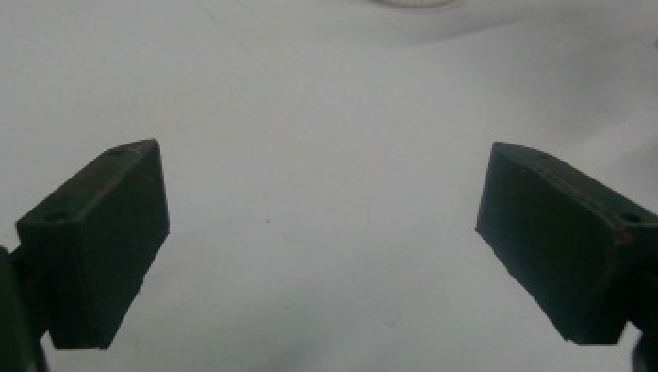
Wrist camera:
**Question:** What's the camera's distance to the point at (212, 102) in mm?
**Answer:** 220 mm, roughly.

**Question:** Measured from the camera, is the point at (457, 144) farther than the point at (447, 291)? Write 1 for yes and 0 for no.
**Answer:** 1

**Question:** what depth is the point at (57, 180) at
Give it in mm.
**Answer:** That's 167 mm.

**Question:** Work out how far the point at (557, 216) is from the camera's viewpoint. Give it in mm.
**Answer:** Maybe 83 mm.

